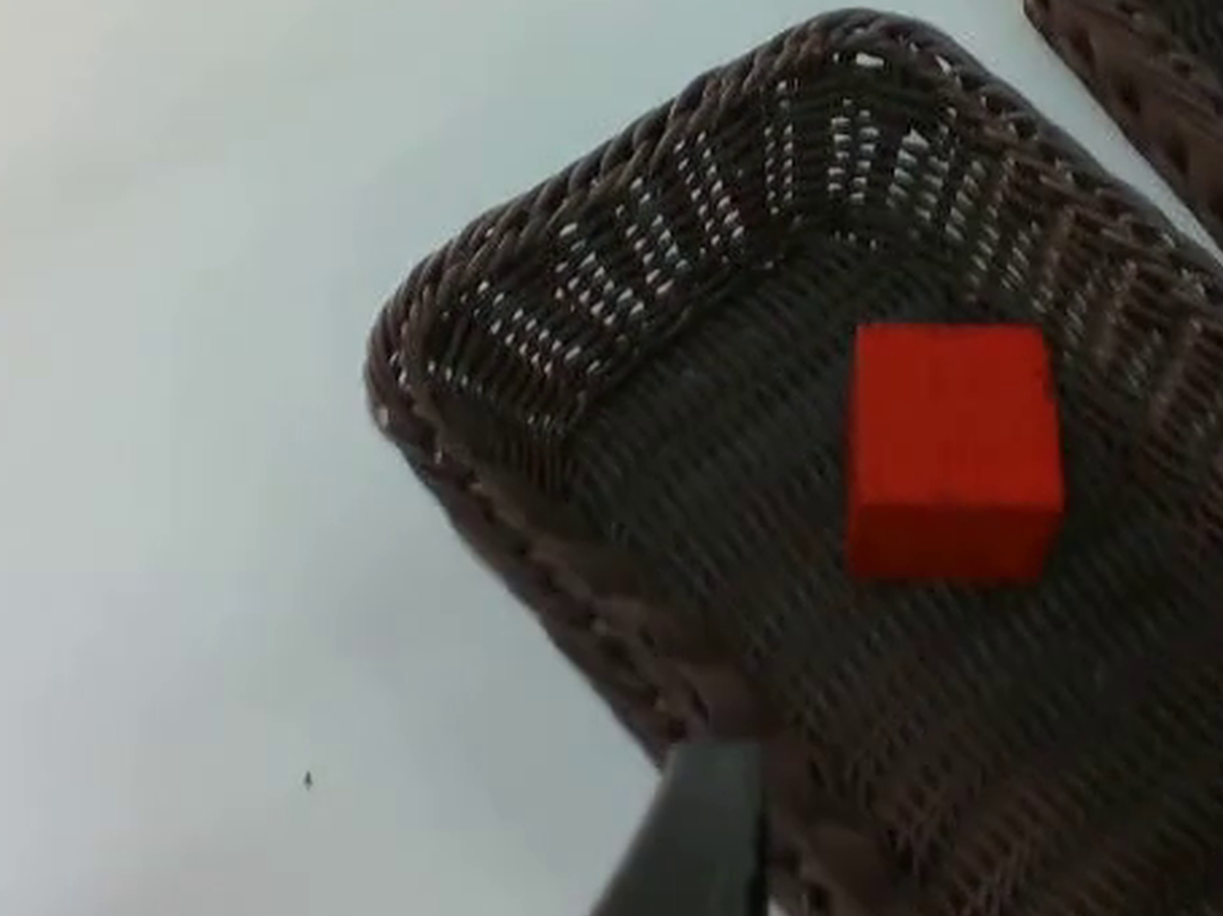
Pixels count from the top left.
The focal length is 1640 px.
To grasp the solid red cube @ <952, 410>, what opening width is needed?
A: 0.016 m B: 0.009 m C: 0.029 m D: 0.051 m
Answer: D
